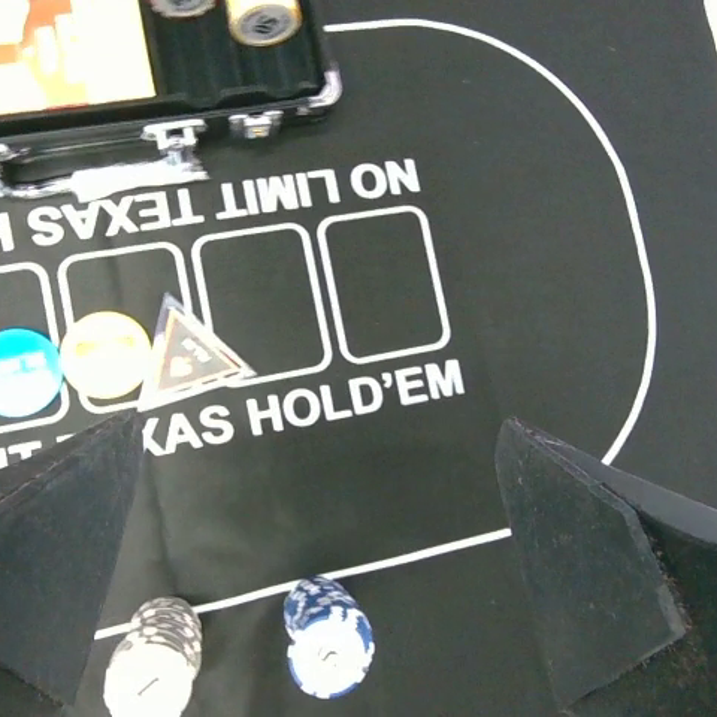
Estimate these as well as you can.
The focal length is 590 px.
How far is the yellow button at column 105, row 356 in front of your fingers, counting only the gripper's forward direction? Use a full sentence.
The forward distance from the fingertips along the tool axis to the yellow button at column 105, row 356 is 14.0 cm.
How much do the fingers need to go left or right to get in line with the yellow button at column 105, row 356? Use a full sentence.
The arm's lateral step to align the jaws with the yellow button at column 105, row 356 is 12.9 cm left.
